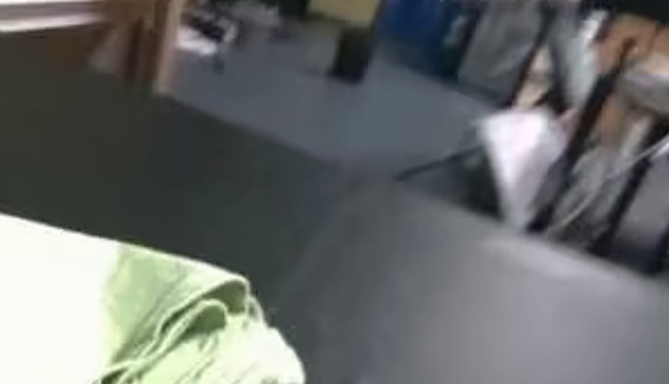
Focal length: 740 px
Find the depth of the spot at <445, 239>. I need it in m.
0.509 metres
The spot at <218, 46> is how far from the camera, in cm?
480.4 centimetres
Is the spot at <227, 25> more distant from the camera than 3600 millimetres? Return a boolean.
true
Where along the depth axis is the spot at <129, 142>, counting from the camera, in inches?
19.2 inches
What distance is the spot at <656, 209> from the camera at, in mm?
3848 millimetres
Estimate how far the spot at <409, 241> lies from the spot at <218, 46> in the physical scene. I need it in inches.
177.1 inches
